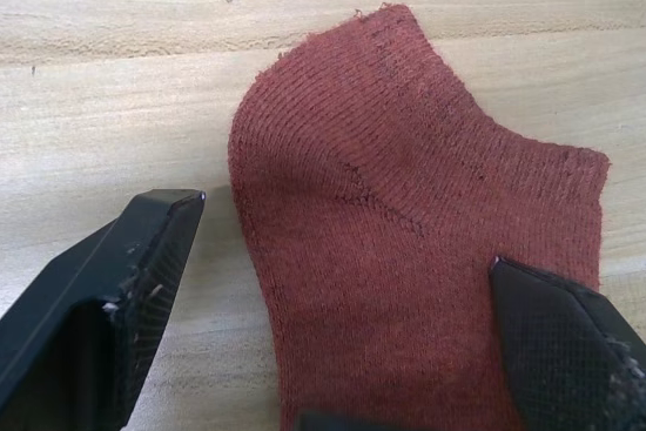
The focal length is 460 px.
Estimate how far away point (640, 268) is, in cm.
12.1
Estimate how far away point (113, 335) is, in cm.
6.2
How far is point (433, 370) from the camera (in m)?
0.099
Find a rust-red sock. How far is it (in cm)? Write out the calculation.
Position in the image: (381, 189)
Edges: (240, 215), (599, 231)
Span in the image = √((599 − 240)² + (231 − 215)²) = 359 px
Real span ≈ 9.1 cm
Distance from the camera = focal length × real span ÷ span in the image = 460 × 9.1 ÷ 359 = 11.7 cm
